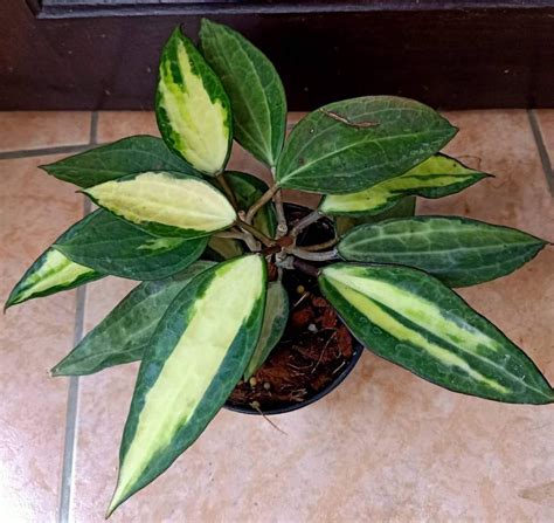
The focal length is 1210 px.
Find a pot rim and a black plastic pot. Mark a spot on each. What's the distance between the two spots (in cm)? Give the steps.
Pot rim: pixel (321, 392), depth ≈ 66.4 cm
Black plastic pot: pixel (358, 349), depth ≈ 66.9 cm
Offset across the image ≈ 3.1 cm
Depth offset = 66.9 - 66.4 = 0.5 cm
Straight-line distance = √(offset across the image² + depth offset²) = √(3.1² + 0.5²) = 3.1 cm
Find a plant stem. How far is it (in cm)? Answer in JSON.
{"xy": [279, 212], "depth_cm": 60.3}
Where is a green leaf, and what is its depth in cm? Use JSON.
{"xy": [191, 367], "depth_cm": 54.1}
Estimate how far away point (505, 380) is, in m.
0.546
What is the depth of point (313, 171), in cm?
57.0
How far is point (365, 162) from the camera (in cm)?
56.4
